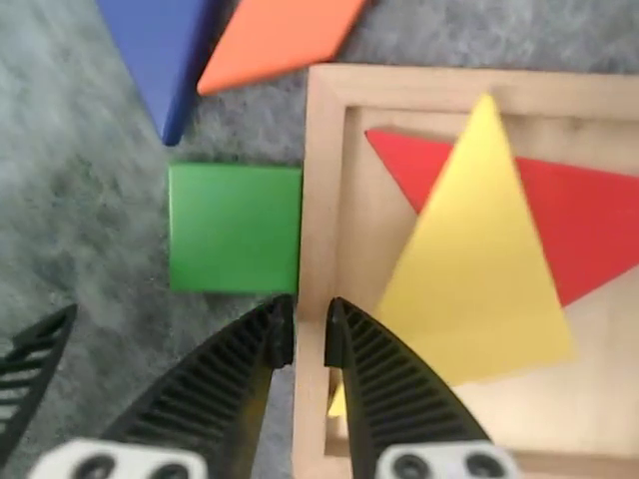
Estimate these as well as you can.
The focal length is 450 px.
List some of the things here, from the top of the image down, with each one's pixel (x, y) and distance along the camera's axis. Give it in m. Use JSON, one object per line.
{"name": "orange parallelogram block", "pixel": [263, 39], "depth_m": 0.109}
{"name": "blue triangle block", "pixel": [165, 46], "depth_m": 0.111}
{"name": "red triangle block", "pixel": [587, 220], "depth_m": 0.114}
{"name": "green square block", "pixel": [234, 228], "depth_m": 0.121}
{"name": "yellow triangle block", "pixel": [471, 290], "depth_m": 0.116}
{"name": "wooden tray", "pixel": [578, 419], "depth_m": 0.136}

